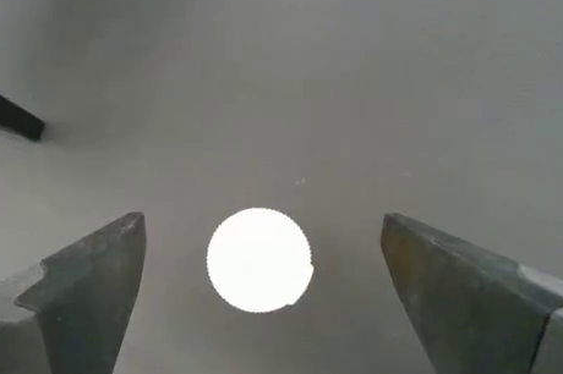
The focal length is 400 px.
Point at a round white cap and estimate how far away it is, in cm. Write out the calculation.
Location: (258, 259)
Opposite edges: (207, 260), (311, 260)
Span in the image = 311 − 207 = 104 px
True span ≈ 2.8 cm
Distance from the camera = focal length × true span ÷ span in the image = 400 × 2.8 ÷ 104 = 10.8 cm
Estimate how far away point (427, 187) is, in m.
0.163
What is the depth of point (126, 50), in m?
0.194
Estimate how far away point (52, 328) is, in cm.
6.2
